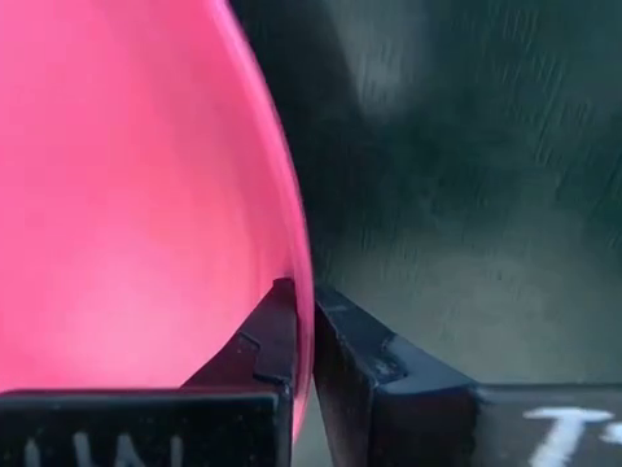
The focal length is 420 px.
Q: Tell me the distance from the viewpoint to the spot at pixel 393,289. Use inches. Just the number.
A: 5.2
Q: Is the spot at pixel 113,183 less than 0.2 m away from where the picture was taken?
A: yes
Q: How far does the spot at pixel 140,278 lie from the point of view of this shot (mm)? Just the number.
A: 129
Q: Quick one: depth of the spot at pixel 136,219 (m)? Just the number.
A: 0.123
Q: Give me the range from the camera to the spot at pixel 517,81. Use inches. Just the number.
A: 4.1
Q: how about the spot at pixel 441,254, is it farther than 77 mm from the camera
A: yes
